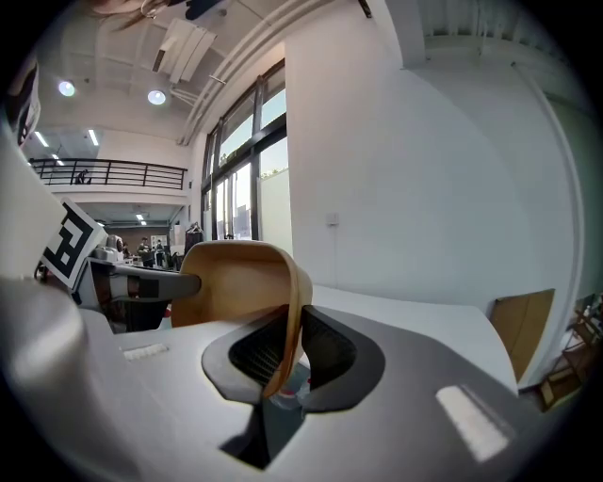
Please report how much more distance separates the camera from point 231,201 than from the point at 236,278. Report lengths in cm.
227 cm
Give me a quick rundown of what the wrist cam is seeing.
The gripper is holding the edge of a tan, open bin-like object above a light-colored surface. Behind it is a bright, high-ceilinged room with white walls, tall dark-framed windows and a railed upper level. A black-and-white marker is visible on the left.
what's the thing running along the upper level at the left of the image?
It's a black metal railing.
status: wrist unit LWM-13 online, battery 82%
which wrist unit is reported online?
Unit LWM-13
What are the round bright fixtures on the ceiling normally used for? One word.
Lighting
